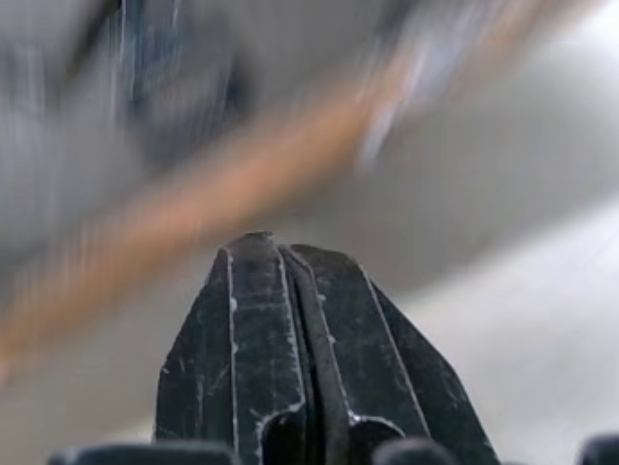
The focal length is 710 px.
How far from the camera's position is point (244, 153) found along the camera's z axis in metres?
0.122

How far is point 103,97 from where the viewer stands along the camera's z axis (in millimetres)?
121

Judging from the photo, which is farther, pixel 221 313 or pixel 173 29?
pixel 173 29

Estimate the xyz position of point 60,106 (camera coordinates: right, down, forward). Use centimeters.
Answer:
(-4.4, -2.2, 12.0)

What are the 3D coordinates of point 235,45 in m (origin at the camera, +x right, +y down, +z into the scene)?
(-0.013, -0.033, 0.124)

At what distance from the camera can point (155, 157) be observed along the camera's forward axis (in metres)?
0.121

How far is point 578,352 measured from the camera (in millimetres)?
148

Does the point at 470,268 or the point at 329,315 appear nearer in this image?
the point at 329,315

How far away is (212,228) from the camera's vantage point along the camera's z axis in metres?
0.121

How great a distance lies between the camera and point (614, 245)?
0.526 feet

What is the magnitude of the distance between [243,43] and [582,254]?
3.40 inches

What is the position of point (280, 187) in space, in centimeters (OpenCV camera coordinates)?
(-0.5, -0.8, 12.3)

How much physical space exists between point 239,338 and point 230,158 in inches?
2.09

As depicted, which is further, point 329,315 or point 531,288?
point 531,288

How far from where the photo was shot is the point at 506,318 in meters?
0.151

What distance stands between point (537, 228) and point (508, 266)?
0.012 m

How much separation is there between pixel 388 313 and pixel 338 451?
2.2cm

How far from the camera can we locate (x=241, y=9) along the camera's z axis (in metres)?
0.125

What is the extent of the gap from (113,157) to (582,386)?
0.100 meters

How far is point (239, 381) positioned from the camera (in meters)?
0.069

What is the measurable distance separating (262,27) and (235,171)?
1.02 inches
